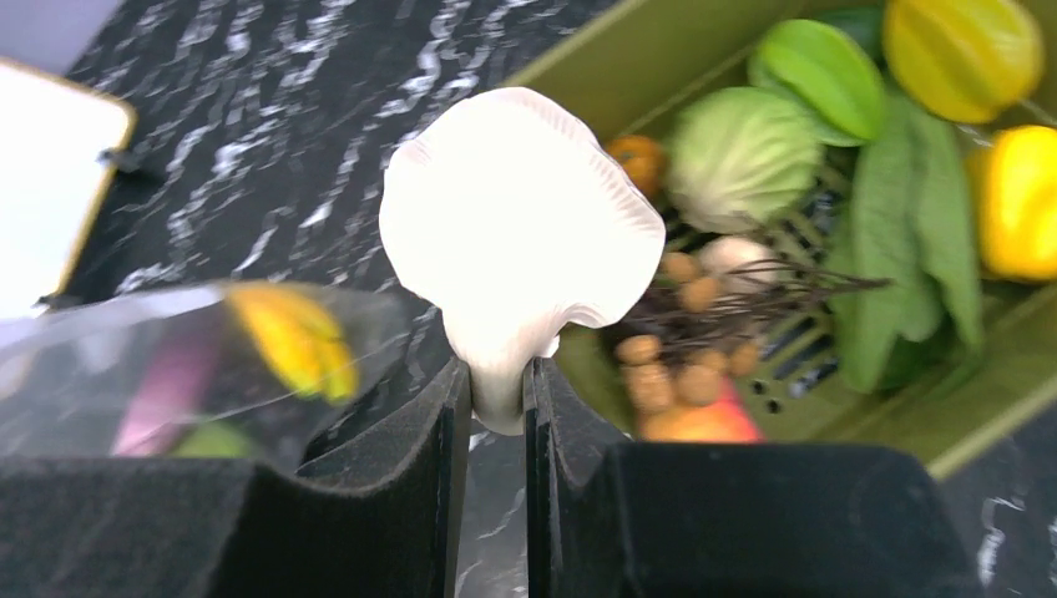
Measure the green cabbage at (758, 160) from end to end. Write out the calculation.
Physical size ≈ 9.3 cm
Endpoints: (671, 160), (822, 160)
Size in pixels = 822 − 671 = 151 px
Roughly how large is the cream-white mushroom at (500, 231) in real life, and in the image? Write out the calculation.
Physical size ≈ 6.4 cm
Endpoints: (422, 134), (572, 321)
Size in pixels = √((572 − 422)² + (321 − 134)²) = 240 px
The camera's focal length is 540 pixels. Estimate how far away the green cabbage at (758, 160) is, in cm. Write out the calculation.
Distance from the camera = focal length × physical size ÷ size in pixels = 540 × 9.3 ÷ 151 = 33.3 cm
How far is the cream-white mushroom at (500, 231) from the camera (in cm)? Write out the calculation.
Distance from the camera = focal length × physical size ÷ size in pixels = 540 × 6.4 ÷ 240 = 14.4 cm
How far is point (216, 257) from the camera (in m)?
0.502
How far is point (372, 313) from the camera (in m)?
0.447
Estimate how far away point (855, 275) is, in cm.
33.5
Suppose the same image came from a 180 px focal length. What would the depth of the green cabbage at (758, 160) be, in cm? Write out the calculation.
Distance from the camera = focal length × physical size ÷ size in pixels = 180 × 9.3 ÷ 151 = 11.1 cm
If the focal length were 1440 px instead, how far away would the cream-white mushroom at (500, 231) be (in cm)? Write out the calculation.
Distance from the camera = focal length × physical size ÷ size in pixels = 1440 × 6.4 ÷ 240 = 38.4 cm
